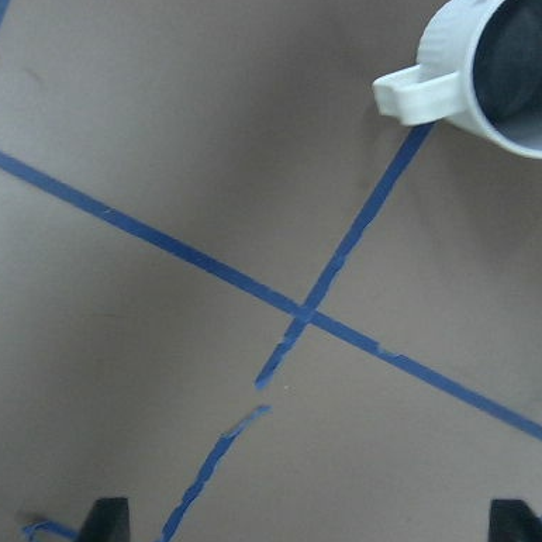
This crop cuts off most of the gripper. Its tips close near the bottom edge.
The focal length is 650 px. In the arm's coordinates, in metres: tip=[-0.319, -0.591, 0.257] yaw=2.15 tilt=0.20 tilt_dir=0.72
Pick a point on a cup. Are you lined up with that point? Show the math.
Cup: pixel (537, 62)
Spot straight below the gripper: (263, 250)
Error right in the picture ≈ 0.159 m
Error up in the picture ≈ 0.108 m
Picture right, in the arm's axes = (cos(yaw), sin(yaw)) = (cos(2.15), sin(2.15)) = (-0.547, 0.837)
Picture up, in the arm's axes = (-sin(yaw), cos(yaw)) = (-0.837, -0.547)
Move = error right × picture right + error up × picture up = 0.159 × (-0.547, 0.837) + 0.108 × (-0.837, -0.547) = (-0.177, 0.074) m
Goal = tip + move = (-0.319, -0.591) + (-0.177, 0.074) = (-0.496, -0.517) m
Length of the move = √((-0.177)² + 0.074²) = 0.192 m
Lined up (within 0.02 m)? 0.192 ≥ 0.02, so no
